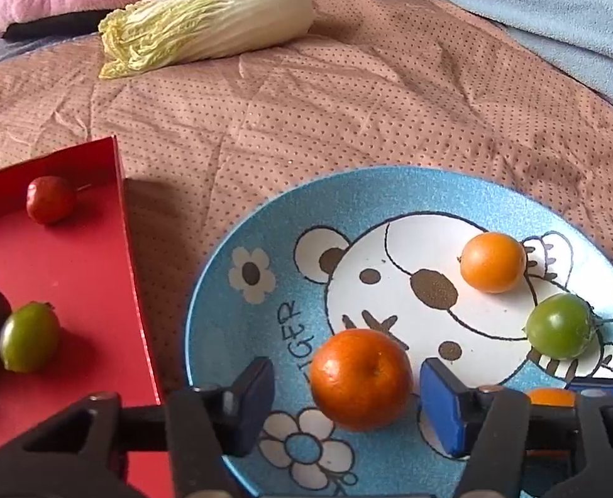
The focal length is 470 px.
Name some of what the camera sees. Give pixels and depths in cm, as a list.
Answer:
- orange tomato (492, 263): 20.8 cm
- green tomato (29, 336): 17.7 cm
- blue plate (239, 320): 20.3 cm
- mandarin (360, 377): 15.7 cm

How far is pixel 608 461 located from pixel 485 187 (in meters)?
0.20

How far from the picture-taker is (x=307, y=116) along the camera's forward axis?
316mm

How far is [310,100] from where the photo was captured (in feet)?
1.09

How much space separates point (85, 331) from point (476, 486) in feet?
0.65

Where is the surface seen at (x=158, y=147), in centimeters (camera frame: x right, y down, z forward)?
(-10.6, -7.1, 31.4)

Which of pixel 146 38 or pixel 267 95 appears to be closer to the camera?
pixel 267 95

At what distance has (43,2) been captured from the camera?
17.33 inches

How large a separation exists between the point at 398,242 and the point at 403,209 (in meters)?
0.02

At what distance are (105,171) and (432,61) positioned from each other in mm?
290

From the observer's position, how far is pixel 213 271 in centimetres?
20.1

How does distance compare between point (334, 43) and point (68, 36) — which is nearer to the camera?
point (334, 43)

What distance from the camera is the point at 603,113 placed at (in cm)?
35.3

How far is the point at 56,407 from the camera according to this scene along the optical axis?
177 mm

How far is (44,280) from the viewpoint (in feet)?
0.75

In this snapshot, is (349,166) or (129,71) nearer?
(349,166)

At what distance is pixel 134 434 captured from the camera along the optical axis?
94mm

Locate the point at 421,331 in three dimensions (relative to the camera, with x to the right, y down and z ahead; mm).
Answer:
(53, 38, 211)
